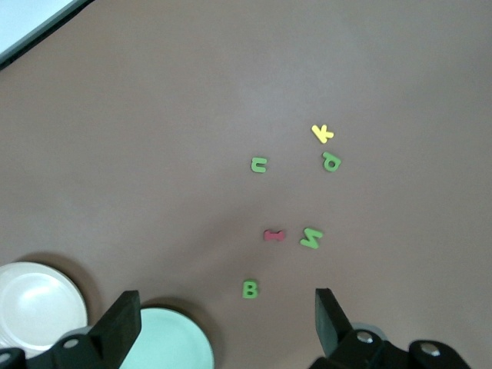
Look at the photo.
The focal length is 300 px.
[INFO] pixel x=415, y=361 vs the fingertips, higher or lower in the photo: lower
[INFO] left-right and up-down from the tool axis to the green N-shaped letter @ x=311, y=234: right: 0.12 meters; down: 0.06 meters
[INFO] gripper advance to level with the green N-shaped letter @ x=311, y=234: 0.33 meters
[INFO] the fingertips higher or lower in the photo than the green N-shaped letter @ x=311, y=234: lower
